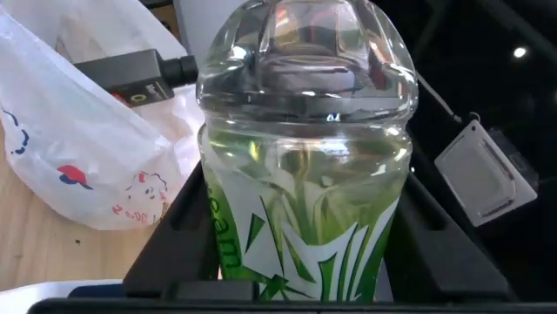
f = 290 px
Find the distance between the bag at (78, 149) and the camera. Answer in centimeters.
Approx. 21.6 centimeters.
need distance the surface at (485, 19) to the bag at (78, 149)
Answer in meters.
Approx. 2.933 meters.
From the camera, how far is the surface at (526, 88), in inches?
Approx. 81.1 inches.
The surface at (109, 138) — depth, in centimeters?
Approx. 22.7 centimeters.
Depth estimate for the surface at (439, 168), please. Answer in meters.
Approx. 2.670 meters.
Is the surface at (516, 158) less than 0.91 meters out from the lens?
Nope.
